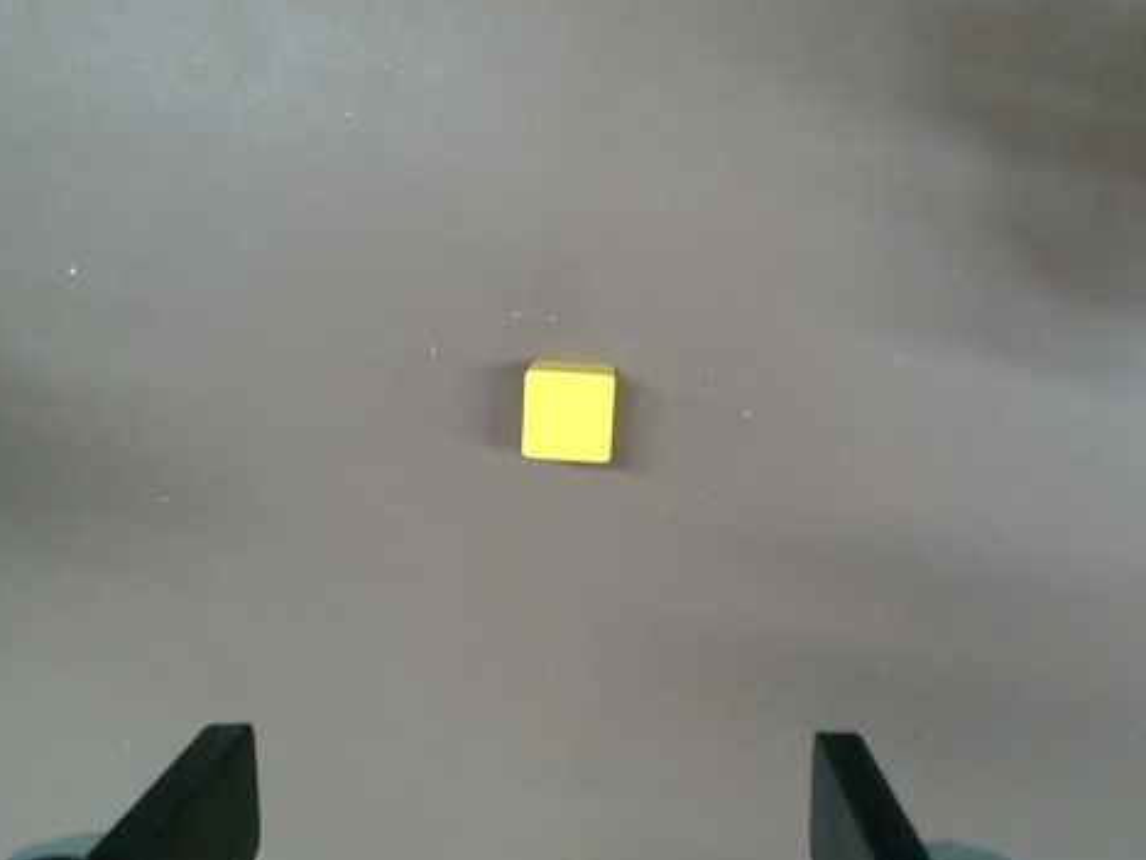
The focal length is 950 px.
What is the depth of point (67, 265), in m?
0.563
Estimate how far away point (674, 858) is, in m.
0.629
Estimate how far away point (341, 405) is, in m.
0.577
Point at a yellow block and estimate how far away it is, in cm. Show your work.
Pixel: (569, 395)
Endpoints: (566, 461), (571, 363)
Span in pixels = sqrt((571 - 566)**2 + (461 - 363)**2) = 98 px
True span ~ 5.5 cm
Depth = focal length * true span / span in pixels = 950 * 5.5 / 98 = 53.3 cm
